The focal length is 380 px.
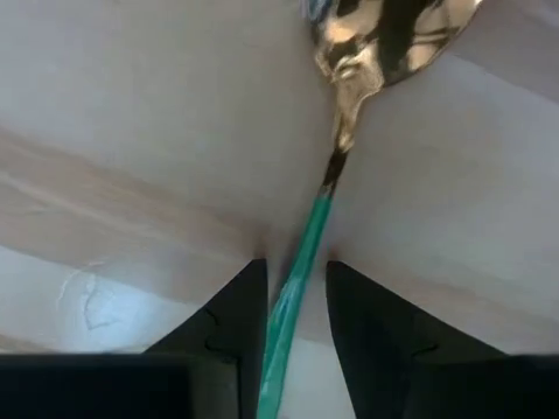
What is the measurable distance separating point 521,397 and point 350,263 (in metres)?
0.065

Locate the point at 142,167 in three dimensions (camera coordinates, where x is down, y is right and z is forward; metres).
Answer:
(-0.010, -0.033, 0.090)

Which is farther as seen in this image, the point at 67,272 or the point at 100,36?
the point at 67,272

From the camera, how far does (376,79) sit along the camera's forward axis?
81 millimetres

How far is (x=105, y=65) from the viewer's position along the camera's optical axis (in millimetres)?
79

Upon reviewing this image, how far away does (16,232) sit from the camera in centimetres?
9.8

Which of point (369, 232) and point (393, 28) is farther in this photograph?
point (369, 232)

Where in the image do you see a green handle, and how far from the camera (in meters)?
(305,262), 0.102 meters

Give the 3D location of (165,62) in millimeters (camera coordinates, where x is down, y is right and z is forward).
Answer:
(-31, -24, 79)

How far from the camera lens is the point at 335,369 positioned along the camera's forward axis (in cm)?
12.3

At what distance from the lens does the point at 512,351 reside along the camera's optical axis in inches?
4.69

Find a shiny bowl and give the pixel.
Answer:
(390, 33)

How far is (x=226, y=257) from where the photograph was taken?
10.2 cm

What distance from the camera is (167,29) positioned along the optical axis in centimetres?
7.6

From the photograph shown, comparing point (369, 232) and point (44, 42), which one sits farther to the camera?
point (369, 232)

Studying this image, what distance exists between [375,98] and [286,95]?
0.064 ft

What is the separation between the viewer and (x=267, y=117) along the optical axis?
0.277 ft

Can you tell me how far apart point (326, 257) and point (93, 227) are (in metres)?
0.062

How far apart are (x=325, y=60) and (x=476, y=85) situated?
0.108 ft
